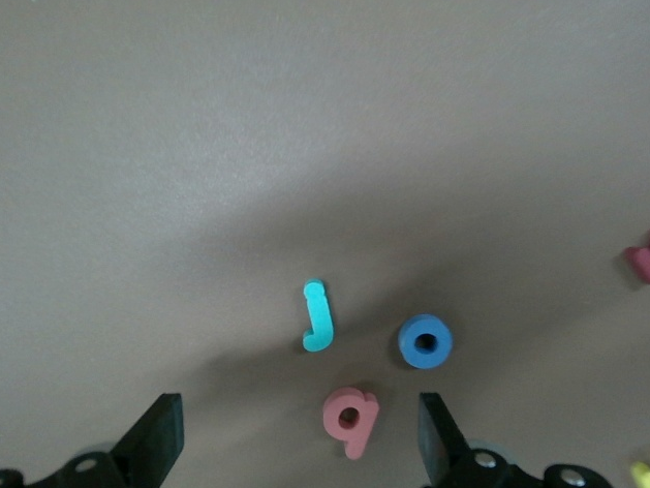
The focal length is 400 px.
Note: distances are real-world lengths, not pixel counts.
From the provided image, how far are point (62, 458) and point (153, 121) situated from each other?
0.172m

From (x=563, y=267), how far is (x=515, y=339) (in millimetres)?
44

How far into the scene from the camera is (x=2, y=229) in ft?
0.602

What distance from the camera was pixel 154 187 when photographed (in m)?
0.185

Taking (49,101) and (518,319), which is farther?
(518,319)

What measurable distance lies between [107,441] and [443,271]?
0.617 ft

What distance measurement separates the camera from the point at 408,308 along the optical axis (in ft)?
0.650

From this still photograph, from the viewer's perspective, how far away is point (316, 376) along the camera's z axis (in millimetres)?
200

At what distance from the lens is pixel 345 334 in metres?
0.198

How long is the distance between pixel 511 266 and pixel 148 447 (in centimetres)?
17.3

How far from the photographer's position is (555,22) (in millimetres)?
184

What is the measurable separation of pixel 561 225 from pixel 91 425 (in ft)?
0.832

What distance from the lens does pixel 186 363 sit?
0.195 metres

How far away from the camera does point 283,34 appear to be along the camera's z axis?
179 millimetres

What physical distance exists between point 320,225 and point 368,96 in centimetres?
6.3

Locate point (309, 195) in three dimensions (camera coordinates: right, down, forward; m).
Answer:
(-0.007, -0.023, 0.189)

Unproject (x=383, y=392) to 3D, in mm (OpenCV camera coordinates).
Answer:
(30, 76, 203)

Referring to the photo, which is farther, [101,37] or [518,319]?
[518,319]

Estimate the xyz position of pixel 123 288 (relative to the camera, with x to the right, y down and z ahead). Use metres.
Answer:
(-0.096, 0.021, 0.189)

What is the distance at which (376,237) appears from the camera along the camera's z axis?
0.632 feet

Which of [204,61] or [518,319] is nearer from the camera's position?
[204,61]
